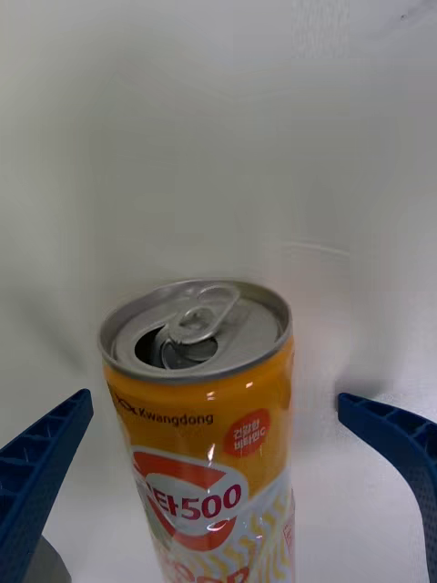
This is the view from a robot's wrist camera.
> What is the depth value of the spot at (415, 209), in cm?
about 10.4 cm
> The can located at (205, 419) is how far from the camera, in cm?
about 8.0 cm
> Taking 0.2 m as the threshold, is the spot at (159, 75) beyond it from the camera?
no
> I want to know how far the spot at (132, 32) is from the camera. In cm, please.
about 9.5 cm
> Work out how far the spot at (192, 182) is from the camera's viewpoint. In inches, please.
about 4.3 in
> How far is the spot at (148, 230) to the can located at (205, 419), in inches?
about 2.6 in
